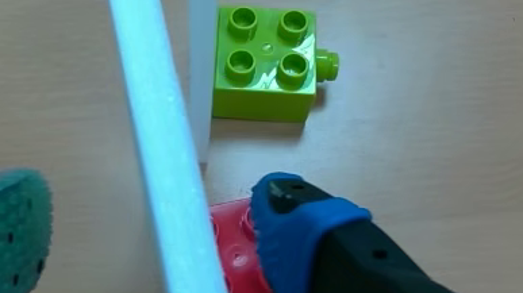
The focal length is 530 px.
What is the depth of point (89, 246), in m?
0.177
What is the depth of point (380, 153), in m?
0.187
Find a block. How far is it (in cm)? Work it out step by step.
Position in the image: (270, 62)
Edges: (273, 121), (280, 10)
Apparent size = sqrt((280 - 273)^2 + (121 - 10)^2) = 111 px
Actual size ≈ 3.7 cm
Depth = focal length * actual size / apparent size = 530 * 3.7 / 111 = 17.7 cm
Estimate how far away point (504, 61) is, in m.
0.200
